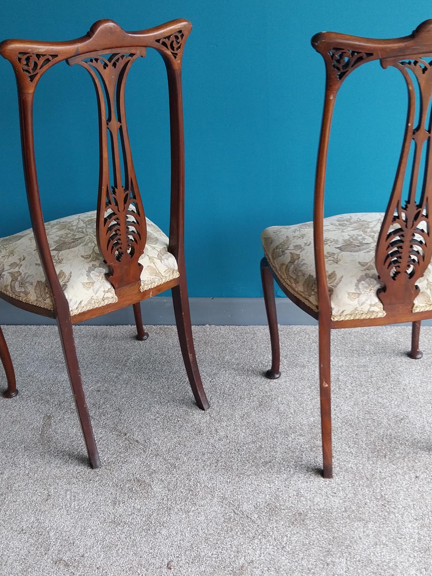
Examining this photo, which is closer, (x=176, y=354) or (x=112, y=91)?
(x=112, y=91)

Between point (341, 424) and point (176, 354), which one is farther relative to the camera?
point (176, 354)

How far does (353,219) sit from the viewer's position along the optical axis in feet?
6.13

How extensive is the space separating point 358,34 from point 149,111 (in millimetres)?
697

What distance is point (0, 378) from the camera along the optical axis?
2224 mm

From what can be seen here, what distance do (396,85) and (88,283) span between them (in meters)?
1.14

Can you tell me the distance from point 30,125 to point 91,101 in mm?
790

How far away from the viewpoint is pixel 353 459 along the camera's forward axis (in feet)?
5.76

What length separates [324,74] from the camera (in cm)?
212

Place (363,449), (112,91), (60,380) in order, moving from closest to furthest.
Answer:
(112,91) < (363,449) < (60,380)

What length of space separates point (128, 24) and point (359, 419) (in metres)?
1.38

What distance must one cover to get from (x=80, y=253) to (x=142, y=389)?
22.4 inches

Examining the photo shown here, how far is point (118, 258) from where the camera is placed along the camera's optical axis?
5.56 feet

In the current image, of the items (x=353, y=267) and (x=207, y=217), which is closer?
(x=353, y=267)

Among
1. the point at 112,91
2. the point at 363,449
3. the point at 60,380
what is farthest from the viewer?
the point at 60,380

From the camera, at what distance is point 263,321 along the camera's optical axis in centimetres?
245

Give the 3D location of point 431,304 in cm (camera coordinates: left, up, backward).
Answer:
(-52, -4, -159)

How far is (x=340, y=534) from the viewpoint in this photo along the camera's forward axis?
1527mm

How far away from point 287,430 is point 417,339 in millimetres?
570

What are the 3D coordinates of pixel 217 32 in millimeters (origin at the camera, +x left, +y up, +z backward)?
(-5, 790, -2071)

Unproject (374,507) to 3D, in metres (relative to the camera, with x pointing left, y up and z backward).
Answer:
(-0.38, -0.52, -1.60)

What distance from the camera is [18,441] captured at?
1918mm

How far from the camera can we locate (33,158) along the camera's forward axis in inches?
58.0
